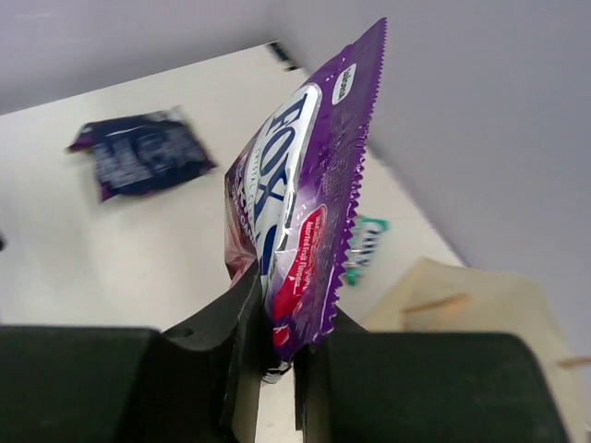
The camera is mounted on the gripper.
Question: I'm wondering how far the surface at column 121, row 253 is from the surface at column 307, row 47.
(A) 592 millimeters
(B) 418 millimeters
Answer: A

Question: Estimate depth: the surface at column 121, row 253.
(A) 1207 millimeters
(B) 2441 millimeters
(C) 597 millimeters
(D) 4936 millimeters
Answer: C

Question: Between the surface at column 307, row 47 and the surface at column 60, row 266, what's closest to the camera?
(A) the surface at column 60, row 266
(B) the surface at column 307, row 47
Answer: A

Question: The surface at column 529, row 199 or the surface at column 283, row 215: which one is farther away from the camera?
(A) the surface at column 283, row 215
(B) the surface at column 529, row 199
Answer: B

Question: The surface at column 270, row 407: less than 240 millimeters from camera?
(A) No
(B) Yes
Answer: A

